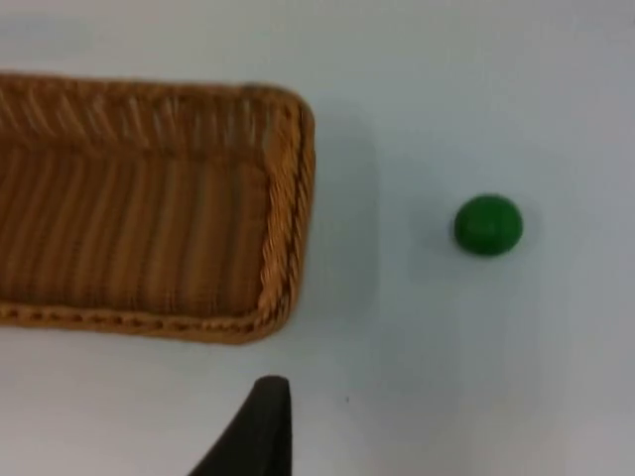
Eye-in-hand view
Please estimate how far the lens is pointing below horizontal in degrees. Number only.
62
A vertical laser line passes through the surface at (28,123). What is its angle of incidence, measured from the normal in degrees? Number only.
70
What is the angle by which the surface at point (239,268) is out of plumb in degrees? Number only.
87
